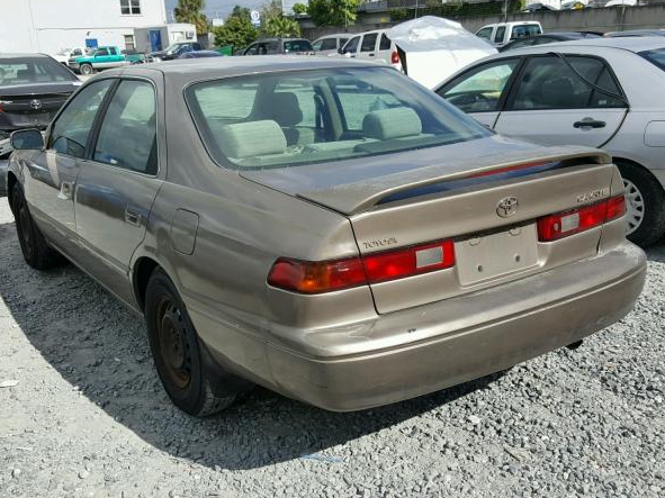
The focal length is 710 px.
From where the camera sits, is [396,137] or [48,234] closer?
[396,137]

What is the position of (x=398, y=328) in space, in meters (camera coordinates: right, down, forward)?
(0.23, 0.28, 2.44)

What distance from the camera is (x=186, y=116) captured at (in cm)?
318

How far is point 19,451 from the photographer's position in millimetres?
3063

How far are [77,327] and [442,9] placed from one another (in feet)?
143

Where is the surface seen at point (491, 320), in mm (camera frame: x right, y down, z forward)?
(577, 262, 2568)

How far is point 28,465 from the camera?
9.67ft

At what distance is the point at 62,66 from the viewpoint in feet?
32.7

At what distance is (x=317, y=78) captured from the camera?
12.0 ft

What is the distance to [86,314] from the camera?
464cm

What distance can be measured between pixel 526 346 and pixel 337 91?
1711 mm

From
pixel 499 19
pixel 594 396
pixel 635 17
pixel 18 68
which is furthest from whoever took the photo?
pixel 499 19

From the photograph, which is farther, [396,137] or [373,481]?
[396,137]

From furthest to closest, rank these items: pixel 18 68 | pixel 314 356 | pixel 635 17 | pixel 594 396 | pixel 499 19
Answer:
pixel 499 19
pixel 635 17
pixel 18 68
pixel 594 396
pixel 314 356

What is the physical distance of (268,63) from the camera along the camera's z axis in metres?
3.71

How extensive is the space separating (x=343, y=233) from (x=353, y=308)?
0.26 meters

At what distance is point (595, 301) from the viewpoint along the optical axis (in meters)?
2.88

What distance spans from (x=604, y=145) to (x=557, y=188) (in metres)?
2.69

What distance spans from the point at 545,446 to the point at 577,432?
0.19 meters

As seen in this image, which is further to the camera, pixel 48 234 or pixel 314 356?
pixel 48 234

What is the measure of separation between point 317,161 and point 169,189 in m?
0.66

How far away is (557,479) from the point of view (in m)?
2.70

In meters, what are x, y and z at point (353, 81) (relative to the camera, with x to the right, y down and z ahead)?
(0.11, -0.89, 3.76)
